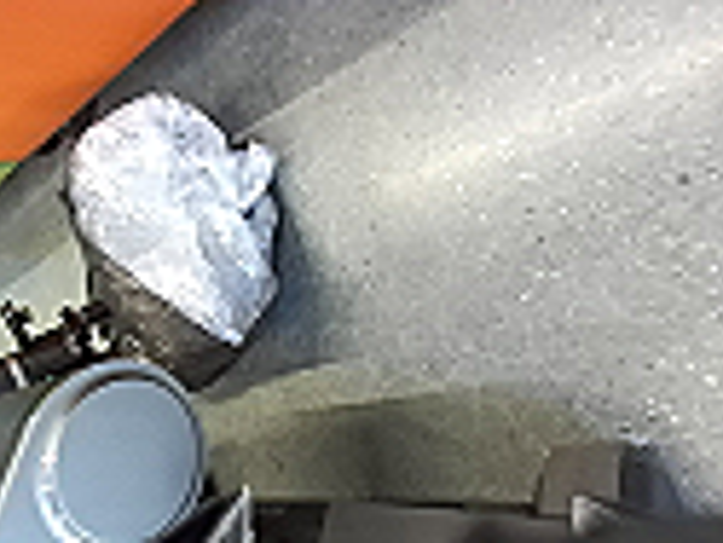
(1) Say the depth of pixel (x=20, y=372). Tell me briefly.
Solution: It's 63.2 cm away.
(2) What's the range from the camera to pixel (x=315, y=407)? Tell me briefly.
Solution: 62.7 cm or so.
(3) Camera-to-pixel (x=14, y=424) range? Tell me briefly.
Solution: About 30.1 cm from the camera.
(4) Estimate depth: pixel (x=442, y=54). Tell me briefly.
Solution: Pixel (x=442, y=54) sits about 50.9 cm away.
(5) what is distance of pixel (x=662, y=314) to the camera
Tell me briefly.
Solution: I'd say 41.5 cm.
